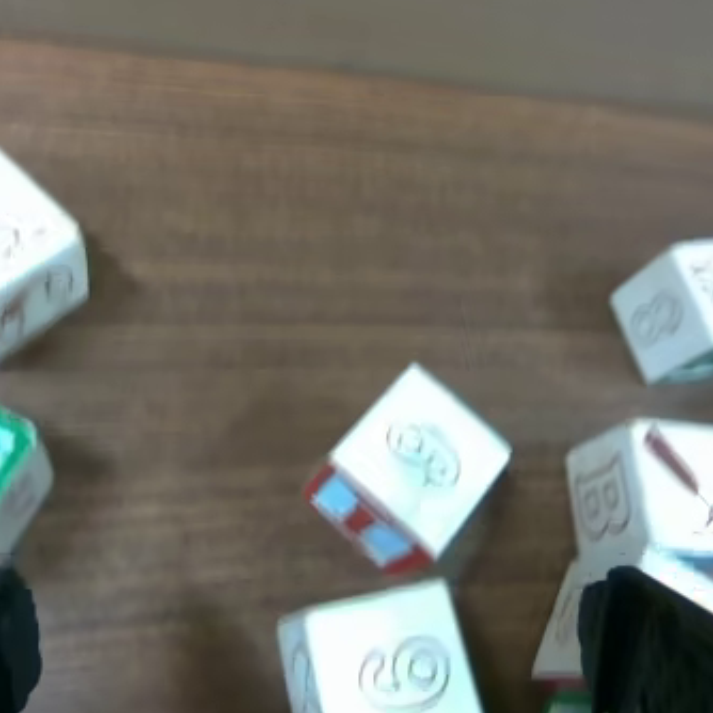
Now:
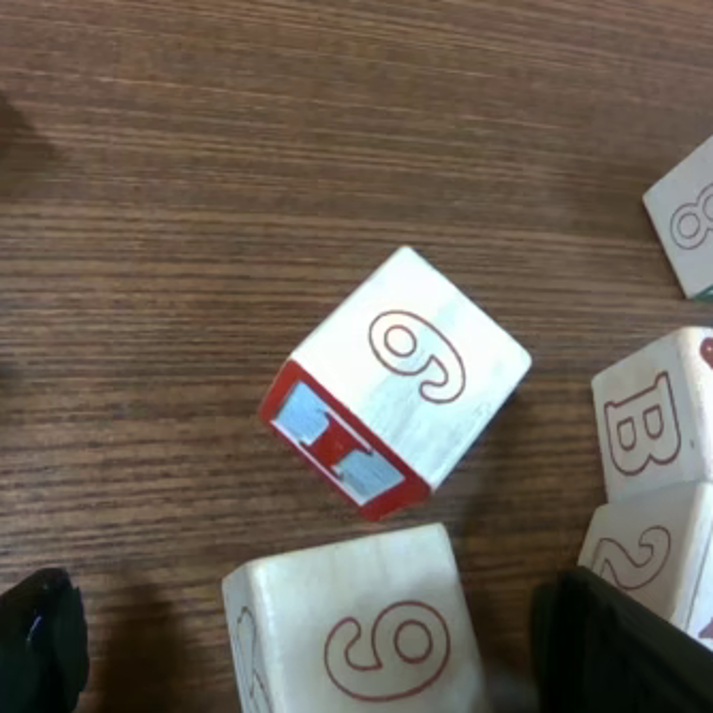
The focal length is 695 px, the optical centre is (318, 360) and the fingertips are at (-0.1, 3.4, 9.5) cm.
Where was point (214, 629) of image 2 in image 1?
[271, 658]
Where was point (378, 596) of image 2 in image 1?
[397, 635]
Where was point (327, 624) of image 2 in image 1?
[360, 656]
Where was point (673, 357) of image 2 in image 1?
[624, 446]
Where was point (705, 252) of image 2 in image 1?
[658, 348]
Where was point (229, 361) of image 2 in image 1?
[278, 450]
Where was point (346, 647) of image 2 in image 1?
[374, 673]
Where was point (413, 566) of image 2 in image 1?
[422, 613]
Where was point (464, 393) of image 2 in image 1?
[459, 480]
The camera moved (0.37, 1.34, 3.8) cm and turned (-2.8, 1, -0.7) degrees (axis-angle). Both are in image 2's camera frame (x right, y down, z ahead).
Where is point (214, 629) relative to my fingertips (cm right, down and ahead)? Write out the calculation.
In image 1: (271, 658)
Lens distortion: small
Without the rotation = (271, 658) rotated by (2.8, -1, 0.7) degrees = (256, 618)
Disparity in x = 256 - 214 = 42 px
Pixels from centre = 256 - 318 = -62 px
Depth = (focal length * move right - pixels from centre * move ahead) / disparity = (695 * 0.37 - (-62) * 3.8) / 42 = (257.15 - (-235.6)) / 42 = 492.75 / 42 = 11.7 cm
Right of the camera = (x - centre x) * depth / focal length = (214 - 318) * 11.7 / 695 = -1.8 cm
Down from the camera = (y - centre y) * depth / focal length = (629 - 360) * 11.7 / 695 = 4.5 cm
Offset = (right, down, depth) - fingertips = (-1.8, 4.5, 11.7) - (-0.1, 3.4, 9.5) = (-1.7, 1.1, 2.2) cm
Between the fingers? no
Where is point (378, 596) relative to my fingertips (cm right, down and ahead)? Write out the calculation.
In image 1: (397, 635)
Lens distortion: small
Without the rotation = (397, 635) rotated by (2.8, -1, 0.7) degrees = (380, 597)
Disparity in x = 380 - 378 = 2 px, too small to triangulate
Depth by eye: about 9.3 cm
Right of the camera = (x - centre x) * depth / focal length = (378 - 318) * 9.3 / 695 = 0.8 cm
Down from the camera = (y - centre y) * depth / focal length = (596 - 360) * 9.3 / 695 = 3.2 cm
Offset = (right, down, depth) - fingertips = (0.8, 3.2, 9.3) - (-0.1, 3.4, 9.5) = (0.9, -0.2, -0.2) cm
Between the fingers? yes
